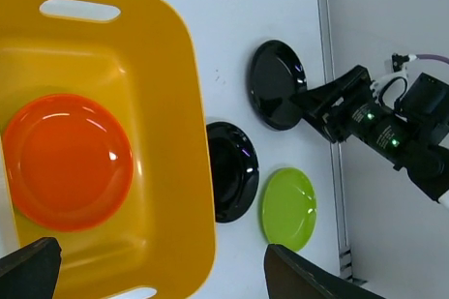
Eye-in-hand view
[request] I want a half-size crop that includes the orange plate seen at 66,148. Which half do I discard, left or right?
[reply] Right
[request] Would the left arm have the shorter reach to the orange plate seen at 66,148, if arms stood at the photo's left and right edges?
[reply] Yes
